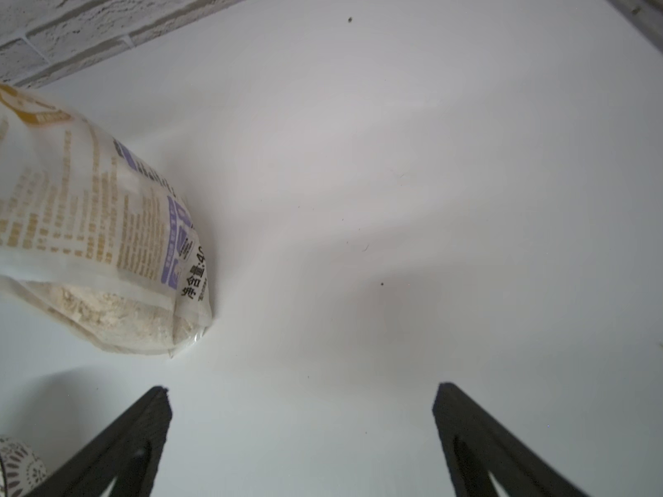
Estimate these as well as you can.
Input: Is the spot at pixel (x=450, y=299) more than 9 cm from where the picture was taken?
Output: yep
